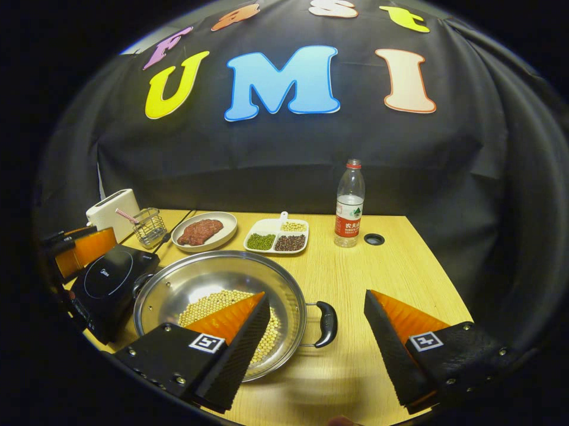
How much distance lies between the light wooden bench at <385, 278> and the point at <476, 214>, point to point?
45.1 centimetres
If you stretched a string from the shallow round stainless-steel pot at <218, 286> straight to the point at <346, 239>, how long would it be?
29.4 centimetres
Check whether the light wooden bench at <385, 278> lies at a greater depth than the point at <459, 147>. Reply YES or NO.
NO
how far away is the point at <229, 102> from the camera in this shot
49.1 centimetres
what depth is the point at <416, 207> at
49.6 centimetres
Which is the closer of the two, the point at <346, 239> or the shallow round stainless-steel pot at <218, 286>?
the shallow round stainless-steel pot at <218, 286>
